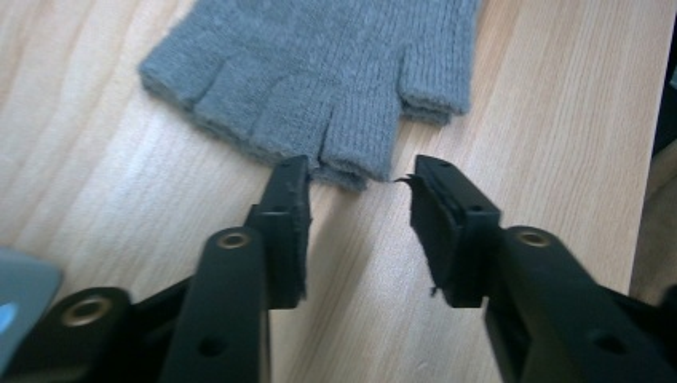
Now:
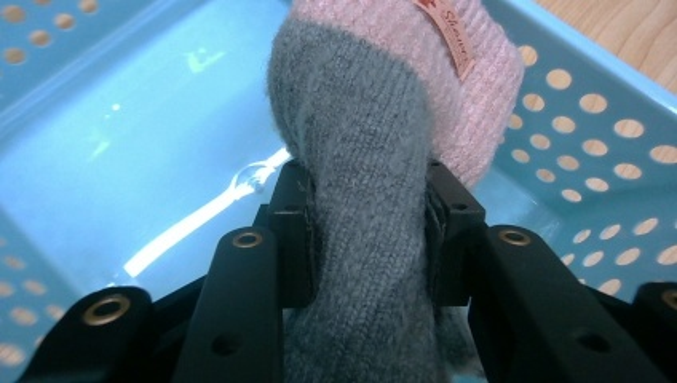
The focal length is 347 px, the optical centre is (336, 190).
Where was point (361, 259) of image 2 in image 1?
moved
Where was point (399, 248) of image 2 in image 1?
moved
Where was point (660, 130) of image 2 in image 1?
out of view
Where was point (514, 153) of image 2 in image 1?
out of view
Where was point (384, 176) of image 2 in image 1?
moved
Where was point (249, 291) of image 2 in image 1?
on the gripper
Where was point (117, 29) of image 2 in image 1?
out of view
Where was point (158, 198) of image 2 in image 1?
out of view
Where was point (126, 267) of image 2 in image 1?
out of view
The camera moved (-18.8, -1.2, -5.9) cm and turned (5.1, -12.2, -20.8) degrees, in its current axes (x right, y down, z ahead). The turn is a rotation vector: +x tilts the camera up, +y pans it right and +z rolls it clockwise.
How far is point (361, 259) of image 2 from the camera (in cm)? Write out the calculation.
Match in image 1: it moved, so can't triangulate
Depth by eye: about 8.0 cm
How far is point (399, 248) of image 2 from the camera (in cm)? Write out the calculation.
Match in image 1: it moved, so can't triangulate
Depth by eye: about 8.1 cm
